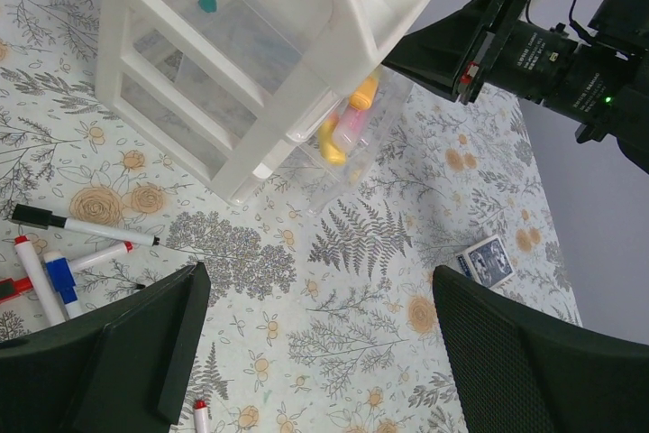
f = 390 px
Question: Sweeping your gaze from the left side of the picture, which of the yellow highlighter seen at (365,99) or the red marker seen at (201,408) would you notice later?
Answer: the yellow highlighter

Question: Does dragging the red marker seen at (201,408) rightward take it away from the middle of the image?
Answer: no

Question: Scanning the photo bottom row first and moving up, which gets encountered earlier, the red marker seen at (201,408) or the yellow highlighter seen at (365,99)?
Answer: the red marker

